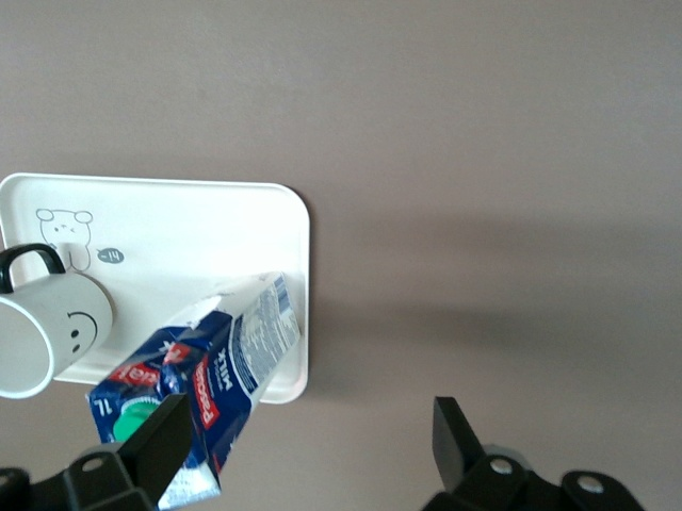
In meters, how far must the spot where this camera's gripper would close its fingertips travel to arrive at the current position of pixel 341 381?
0.26

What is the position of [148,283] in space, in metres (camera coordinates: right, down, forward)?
(-0.195, 0.027, 0.411)

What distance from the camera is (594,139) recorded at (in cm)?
32.9

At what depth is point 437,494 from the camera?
0.286 feet

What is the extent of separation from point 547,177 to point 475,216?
0.07 metres

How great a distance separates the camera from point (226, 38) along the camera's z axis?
1.121ft

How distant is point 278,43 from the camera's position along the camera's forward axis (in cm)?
33.8

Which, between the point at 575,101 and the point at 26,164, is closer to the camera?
the point at 575,101

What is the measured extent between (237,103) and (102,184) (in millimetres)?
154

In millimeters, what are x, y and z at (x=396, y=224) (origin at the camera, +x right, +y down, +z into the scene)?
(47, -29, 366)

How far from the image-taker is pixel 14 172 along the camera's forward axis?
1.301 ft

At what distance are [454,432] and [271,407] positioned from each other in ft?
1.13

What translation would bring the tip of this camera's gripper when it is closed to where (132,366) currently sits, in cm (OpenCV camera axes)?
(-11.8, 0.7, 8.6)

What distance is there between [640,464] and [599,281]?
19.8 cm

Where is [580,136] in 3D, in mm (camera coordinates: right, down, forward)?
(191, -97, 329)

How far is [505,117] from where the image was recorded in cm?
33.2

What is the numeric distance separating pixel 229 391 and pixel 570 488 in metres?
0.23

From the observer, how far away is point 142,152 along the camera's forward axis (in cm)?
37.6

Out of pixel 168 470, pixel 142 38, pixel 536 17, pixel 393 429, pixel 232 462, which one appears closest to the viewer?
pixel 168 470

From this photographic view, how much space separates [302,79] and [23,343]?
369 millimetres

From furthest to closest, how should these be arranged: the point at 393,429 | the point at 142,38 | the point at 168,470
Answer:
the point at 393,429, the point at 142,38, the point at 168,470

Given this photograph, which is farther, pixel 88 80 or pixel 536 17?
pixel 88 80

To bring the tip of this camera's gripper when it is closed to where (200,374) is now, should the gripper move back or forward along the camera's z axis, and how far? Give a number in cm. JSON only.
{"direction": "forward", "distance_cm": 7.9}

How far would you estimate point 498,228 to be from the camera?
14.03 inches

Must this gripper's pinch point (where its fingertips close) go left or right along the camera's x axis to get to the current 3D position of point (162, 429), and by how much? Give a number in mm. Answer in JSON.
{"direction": "left", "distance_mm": 45}

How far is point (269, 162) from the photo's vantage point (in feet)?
1.20

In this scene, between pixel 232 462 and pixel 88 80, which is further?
pixel 232 462
